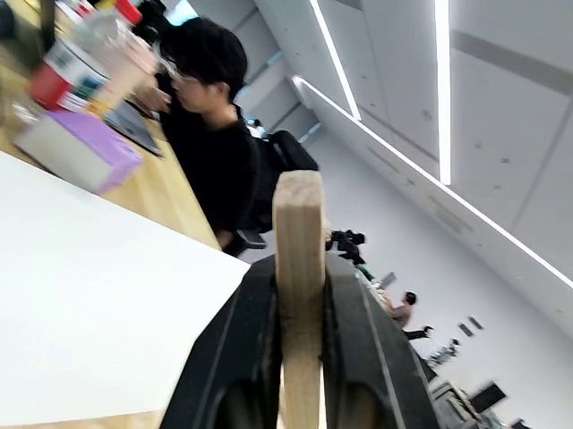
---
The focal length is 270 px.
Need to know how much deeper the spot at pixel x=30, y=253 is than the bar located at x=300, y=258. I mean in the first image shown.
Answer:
17.9 centimetres.
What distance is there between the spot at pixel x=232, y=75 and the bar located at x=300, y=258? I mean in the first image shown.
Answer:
94.5 centimetres.
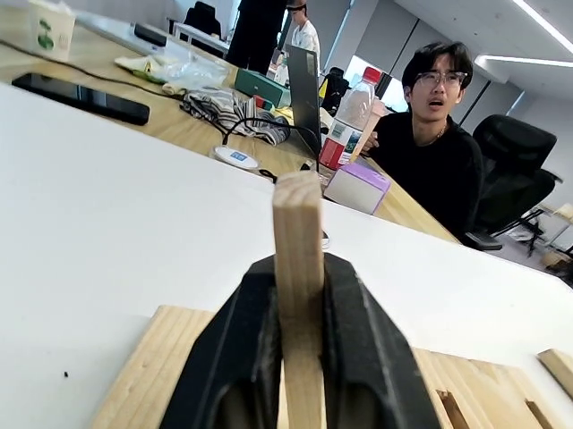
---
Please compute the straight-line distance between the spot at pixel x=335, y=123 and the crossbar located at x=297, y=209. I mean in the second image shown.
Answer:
57.8 centimetres.
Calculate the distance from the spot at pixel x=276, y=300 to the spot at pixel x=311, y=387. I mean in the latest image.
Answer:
3.2 centimetres.
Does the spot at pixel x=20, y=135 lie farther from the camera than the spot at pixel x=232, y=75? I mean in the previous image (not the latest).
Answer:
No.
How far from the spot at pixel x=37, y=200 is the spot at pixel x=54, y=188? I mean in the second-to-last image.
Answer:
3.5 centimetres.
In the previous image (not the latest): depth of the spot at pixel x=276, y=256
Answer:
7.1 centimetres.
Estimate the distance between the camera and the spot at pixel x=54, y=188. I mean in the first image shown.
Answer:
32.4 centimetres.
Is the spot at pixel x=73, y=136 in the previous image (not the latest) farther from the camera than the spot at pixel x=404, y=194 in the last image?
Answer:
No.
